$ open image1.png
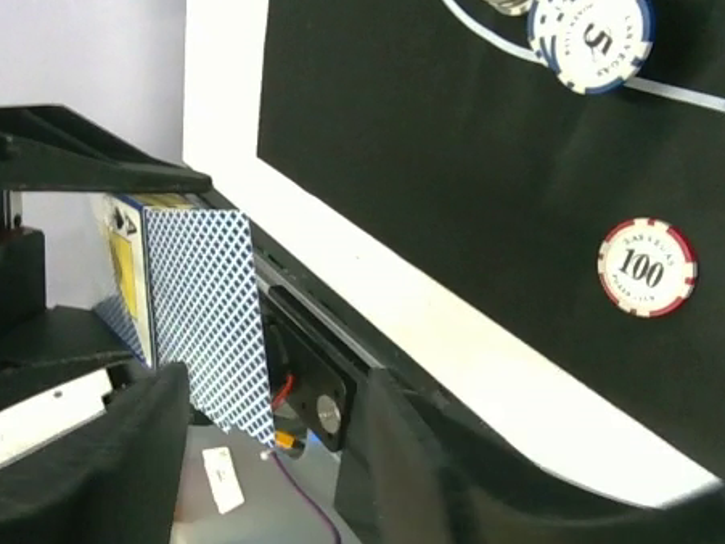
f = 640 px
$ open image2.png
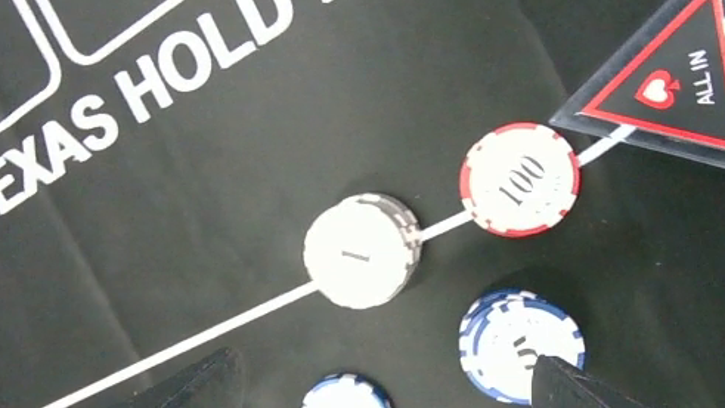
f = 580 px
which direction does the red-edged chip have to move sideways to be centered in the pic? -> left
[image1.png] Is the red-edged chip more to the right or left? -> right
